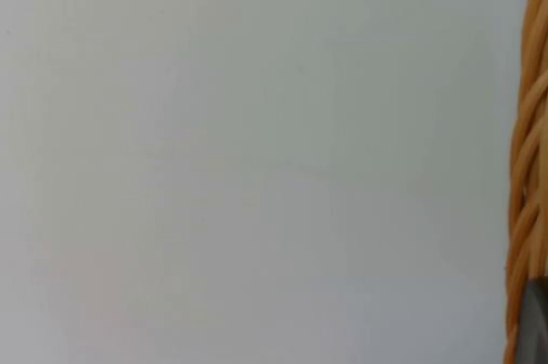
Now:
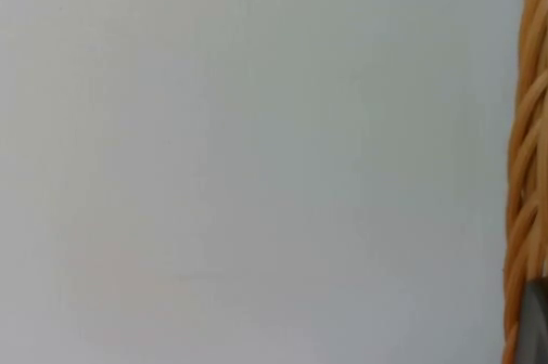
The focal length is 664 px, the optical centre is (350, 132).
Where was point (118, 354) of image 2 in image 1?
[116, 241]
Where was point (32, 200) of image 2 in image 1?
[28, 79]
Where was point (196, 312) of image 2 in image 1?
[195, 204]
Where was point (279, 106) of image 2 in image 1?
[279, 0]
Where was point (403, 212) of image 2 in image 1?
[405, 117]
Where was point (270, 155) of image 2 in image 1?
[270, 50]
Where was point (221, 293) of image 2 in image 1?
[221, 186]
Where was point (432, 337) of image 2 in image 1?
[433, 246]
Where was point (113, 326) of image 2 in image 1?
[111, 212]
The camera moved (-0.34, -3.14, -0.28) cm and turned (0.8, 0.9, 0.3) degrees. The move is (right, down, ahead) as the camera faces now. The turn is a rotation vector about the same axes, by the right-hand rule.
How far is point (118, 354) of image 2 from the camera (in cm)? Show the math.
In image 1: (116, 241)
Lens distortion: small
Corrected for the turn = (116, 241) rotated by (-0.8, -0.9, -0.3) degrees = (104, 252)
Parallax in y = 252 − 354 = -102 px
Pixels from centre = 252 − 132 = 120 px
Depth = (focal length × move down − pixels from centre × move ahead) ÷ parallax = (664 × (-3.14) − 120 × (-0.28)) ÷ (-102) = (-2084.96 − (-33.6)) ÷ (-102) = -2051.36 ÷ (-102) = 20.1 cm
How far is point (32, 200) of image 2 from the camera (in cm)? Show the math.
In image 1: (28, 79)
Lens distortion: small
Corrected for the turn = (28, 79) rotated by (-0.8, -0.9, -0.3) degrees = (15, 90)
Parallax in y = 90 − 200 = -110 px
Pixels from centre = 90 − 132 = -42 px
Depth = (focal length × move down − pixels from centre × move ahead) ÷ parallax = (664 × (-3.14) − (-42) × (-0.28)) ÷ (-110) = (-2084.96 − 11.76) ÷ (-110) = -2096.72 ÷ (-110) = 19.1 cm
